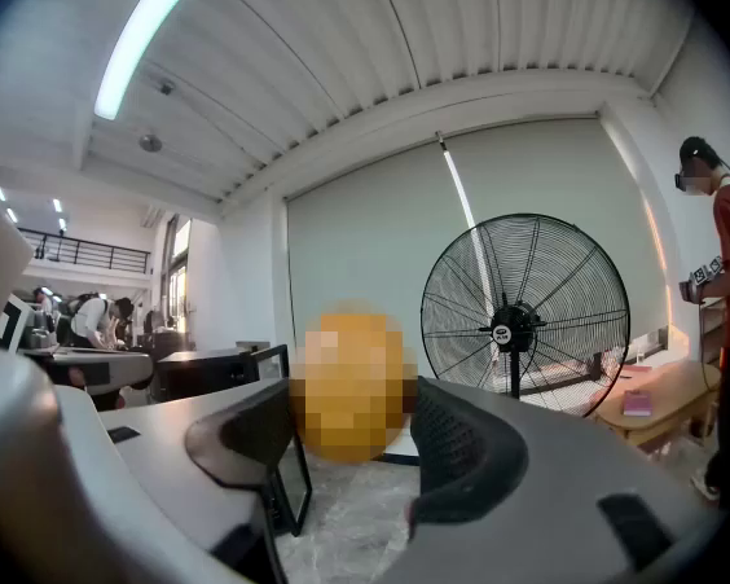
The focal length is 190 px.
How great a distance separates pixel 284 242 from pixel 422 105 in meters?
1.986

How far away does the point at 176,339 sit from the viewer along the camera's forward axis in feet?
6.526

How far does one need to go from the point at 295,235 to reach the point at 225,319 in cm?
147.1

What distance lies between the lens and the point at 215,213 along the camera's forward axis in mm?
2376

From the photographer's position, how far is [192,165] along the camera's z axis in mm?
1552

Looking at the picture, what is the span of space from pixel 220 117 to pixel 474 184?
7.767ft

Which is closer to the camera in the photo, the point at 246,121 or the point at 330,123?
the point at 246,121

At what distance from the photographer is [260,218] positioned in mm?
2073

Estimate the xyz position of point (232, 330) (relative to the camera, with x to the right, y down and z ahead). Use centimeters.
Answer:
(-167.1, 50.9, 216.8)

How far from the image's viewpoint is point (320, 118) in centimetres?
152.1

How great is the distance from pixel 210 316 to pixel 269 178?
2.170m

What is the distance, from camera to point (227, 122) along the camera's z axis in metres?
1.235

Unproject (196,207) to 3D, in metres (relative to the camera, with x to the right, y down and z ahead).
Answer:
(-2.361, -1.178, 2.069)

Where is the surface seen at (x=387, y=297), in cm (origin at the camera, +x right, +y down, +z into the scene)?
(19.4, 4.5, 168.4)

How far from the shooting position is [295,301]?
2.063m

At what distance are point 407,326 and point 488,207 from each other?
46.25 inches

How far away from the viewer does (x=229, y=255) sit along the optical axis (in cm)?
229.3

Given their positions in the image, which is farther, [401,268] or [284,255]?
[284,255]

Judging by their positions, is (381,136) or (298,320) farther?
(298,320)

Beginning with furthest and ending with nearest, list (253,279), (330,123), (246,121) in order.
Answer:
(253,279), (330,123), (246,121)

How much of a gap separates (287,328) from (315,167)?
1.758 meters

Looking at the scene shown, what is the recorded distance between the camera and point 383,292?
170.1 cm

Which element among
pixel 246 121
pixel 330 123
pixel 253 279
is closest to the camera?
pixel 246 121
